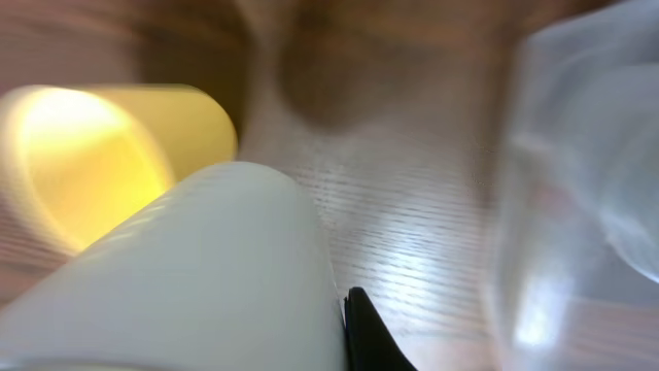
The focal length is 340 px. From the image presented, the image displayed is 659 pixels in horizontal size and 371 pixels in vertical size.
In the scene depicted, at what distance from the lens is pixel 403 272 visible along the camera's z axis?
0.783 feet

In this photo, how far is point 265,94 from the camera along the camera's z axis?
209mm

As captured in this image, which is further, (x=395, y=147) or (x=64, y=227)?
(x=395, y=147)

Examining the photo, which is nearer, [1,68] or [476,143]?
[476,143]

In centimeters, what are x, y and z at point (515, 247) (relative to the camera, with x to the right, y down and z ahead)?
(12.0, 4.0, 21.7)

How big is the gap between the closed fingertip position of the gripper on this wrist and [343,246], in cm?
14.4

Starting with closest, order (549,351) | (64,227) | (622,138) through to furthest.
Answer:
(64,227) < (622,138) < (549,351)

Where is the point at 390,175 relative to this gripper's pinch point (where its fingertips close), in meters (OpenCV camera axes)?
(0.038, -0.040, 0.120)

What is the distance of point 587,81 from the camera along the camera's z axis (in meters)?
0.177

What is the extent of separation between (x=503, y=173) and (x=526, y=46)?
0.071 metres

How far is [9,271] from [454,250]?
1.281ft

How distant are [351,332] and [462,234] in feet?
0.572

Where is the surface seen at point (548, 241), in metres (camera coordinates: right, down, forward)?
(0.138, 0.036, 0.212)

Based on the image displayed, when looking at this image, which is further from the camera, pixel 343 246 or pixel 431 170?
pixel 343 246

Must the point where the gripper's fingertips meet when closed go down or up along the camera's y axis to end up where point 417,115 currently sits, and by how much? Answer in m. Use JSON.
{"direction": "up", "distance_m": 0.075}

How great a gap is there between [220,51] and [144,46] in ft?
0.170

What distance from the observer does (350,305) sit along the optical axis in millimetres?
79

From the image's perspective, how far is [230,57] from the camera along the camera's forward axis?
20.4cm

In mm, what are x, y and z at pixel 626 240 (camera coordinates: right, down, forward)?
(180, 33, 203)

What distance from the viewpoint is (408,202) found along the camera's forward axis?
0.719 feet

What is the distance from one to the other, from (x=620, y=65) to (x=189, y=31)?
240 millimetres

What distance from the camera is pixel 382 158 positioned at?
0.212 metres

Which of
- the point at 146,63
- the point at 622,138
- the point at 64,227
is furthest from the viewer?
the point at 146,63

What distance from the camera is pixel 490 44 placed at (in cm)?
17.9

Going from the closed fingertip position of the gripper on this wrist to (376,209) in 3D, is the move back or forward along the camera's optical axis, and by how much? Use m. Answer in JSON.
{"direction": "forward", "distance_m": 0.130}

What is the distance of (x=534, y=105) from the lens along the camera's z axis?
186 millimetres

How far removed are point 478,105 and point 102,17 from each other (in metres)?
0.237
